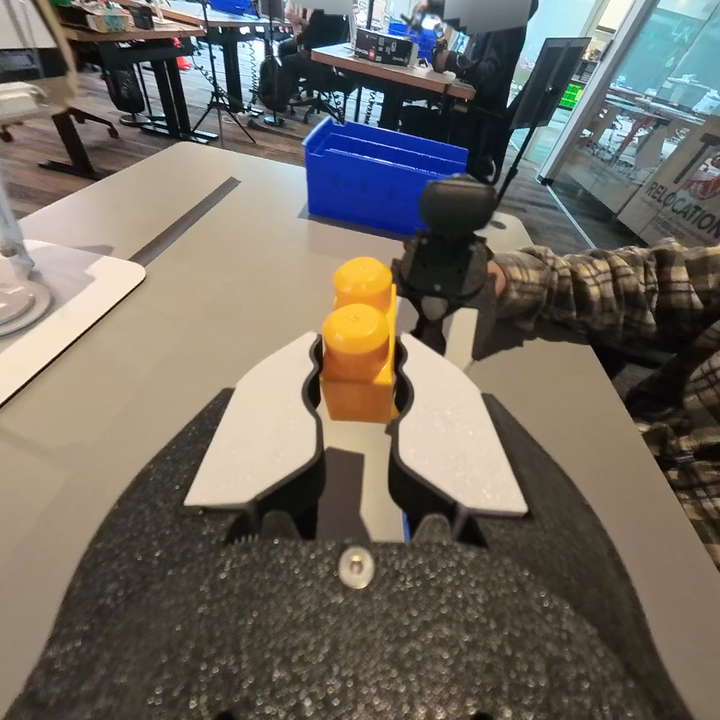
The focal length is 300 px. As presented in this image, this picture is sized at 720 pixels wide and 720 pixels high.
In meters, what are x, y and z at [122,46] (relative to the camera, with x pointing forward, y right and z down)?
(1.601, -1.261, -1.661)

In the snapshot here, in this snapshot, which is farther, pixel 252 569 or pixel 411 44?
pixel 411 44

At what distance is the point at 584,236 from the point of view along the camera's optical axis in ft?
8.743

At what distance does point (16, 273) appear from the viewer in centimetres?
31.1

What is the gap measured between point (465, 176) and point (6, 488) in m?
0.352

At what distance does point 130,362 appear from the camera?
27.2 centimetres

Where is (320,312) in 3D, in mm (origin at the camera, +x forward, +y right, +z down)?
(359, -47, -56)

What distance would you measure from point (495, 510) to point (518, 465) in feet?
0.047

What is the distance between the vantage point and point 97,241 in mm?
378

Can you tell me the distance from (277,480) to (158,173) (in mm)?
671

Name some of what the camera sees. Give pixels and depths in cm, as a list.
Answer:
- two-stud orange block (358, 350): 11.1 cm

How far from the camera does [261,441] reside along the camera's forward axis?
76 millimetres

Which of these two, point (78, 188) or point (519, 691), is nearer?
point (519, 691)

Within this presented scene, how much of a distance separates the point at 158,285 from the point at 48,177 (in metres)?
2.478

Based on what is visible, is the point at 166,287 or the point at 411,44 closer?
the point at 166,287

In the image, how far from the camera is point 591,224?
9.356 feet

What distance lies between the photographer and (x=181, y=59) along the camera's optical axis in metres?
4.129

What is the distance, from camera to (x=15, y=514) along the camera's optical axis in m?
0.188
